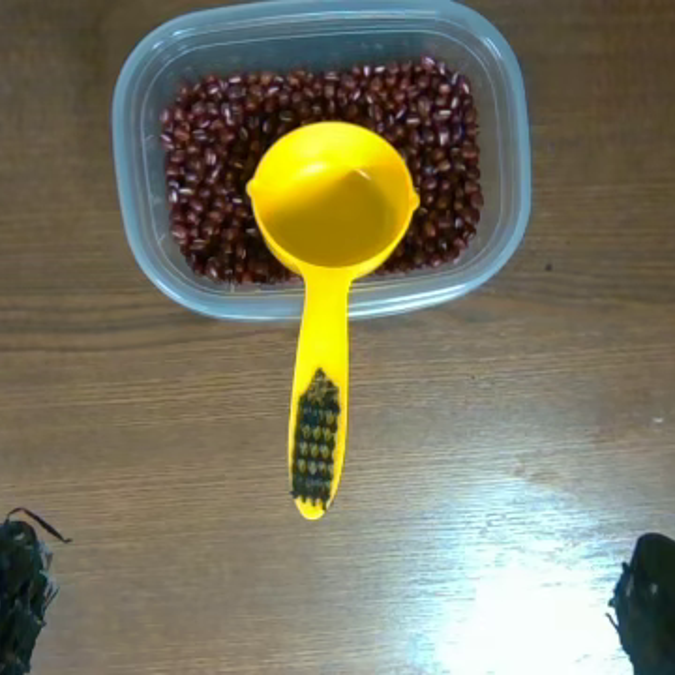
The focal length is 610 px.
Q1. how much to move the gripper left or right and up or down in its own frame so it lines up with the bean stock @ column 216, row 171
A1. left: 54 millimetres; up: 27 millimetres

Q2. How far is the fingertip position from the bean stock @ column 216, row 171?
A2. 205 millimetres

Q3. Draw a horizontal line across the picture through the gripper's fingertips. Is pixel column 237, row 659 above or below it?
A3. below

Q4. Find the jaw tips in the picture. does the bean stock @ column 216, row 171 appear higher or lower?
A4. higher

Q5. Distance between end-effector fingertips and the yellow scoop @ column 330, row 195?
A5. 179 millimetres

